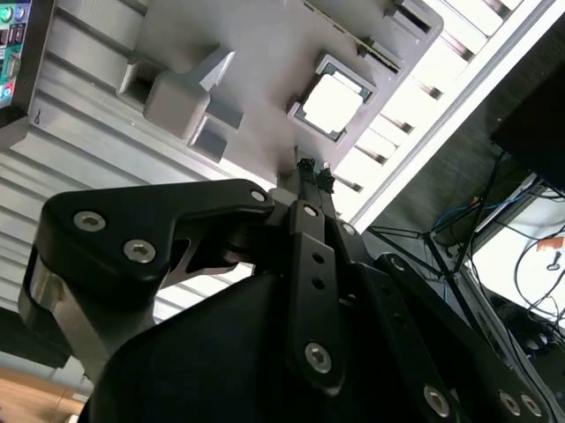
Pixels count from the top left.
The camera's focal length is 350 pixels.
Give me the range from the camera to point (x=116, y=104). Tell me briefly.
13.0 in or so.
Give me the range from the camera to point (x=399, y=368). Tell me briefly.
2.7 in or so.
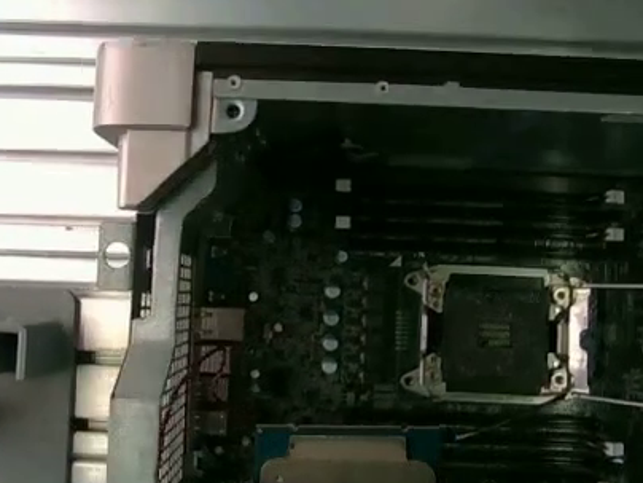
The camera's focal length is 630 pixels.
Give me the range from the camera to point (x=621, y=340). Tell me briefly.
13.6 in or so.
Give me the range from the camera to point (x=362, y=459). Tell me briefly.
5.9 in or so.
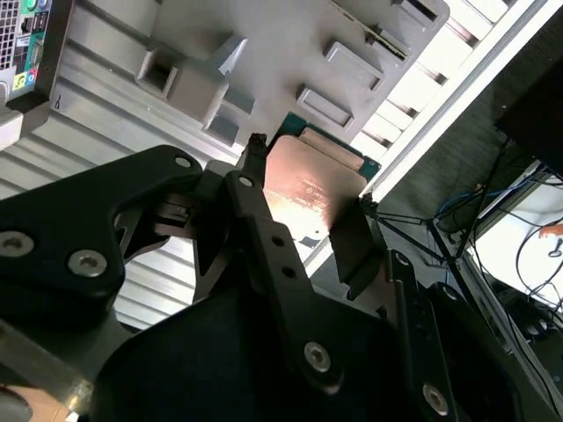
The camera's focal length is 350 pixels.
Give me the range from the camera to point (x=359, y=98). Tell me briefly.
13.1 in or so.
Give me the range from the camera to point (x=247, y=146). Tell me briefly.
5.3 in or so.
